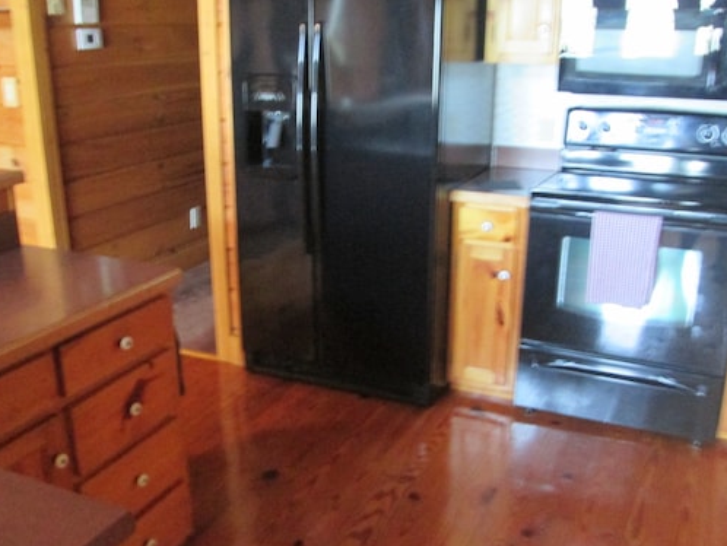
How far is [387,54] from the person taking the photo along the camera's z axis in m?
2.73

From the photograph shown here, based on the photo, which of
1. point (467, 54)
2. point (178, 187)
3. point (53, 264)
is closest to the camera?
point (53, 264)

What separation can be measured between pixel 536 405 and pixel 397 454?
61cm

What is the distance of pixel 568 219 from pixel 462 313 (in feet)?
1.87

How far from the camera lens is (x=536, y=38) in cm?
292

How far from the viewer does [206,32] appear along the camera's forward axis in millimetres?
3122

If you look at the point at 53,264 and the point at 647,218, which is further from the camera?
the point at 647,218

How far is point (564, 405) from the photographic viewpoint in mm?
2969

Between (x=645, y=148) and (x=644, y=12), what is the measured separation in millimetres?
559

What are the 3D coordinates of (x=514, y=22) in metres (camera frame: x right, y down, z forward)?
(0.56, -0.92, 2.93)

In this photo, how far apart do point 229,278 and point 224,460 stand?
93 centimetres

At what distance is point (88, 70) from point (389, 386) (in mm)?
1977

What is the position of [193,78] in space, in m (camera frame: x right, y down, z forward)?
(-0.95, -1.09, 4.42)

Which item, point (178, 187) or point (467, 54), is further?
point (178, 187)

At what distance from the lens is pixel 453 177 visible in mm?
2943

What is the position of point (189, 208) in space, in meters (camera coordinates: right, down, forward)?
(-1.01, -0.38, 4.58)

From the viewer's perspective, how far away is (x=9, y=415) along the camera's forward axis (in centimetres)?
158

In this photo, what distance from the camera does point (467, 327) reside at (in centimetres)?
308

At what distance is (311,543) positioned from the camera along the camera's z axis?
7.50ft

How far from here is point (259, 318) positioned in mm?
3265

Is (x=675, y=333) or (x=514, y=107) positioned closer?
(x=675, y=333)

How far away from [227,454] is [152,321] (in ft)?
3.12

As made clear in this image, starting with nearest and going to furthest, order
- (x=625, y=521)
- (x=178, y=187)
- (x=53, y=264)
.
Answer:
(x=53, y=264), (x=625, y=521), (x=178, y=187)
